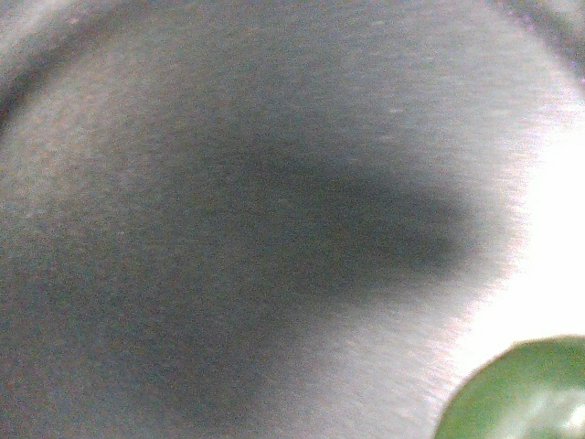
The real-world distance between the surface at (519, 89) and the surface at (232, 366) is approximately 9.5 cm.
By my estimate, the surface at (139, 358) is 13.6 cm from the camera.
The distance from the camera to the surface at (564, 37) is 12.7 cm.
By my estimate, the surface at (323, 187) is 13.4 cm from the camera.
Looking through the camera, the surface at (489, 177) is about 13.3 cm away.
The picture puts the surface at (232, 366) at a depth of 13.6 cm.
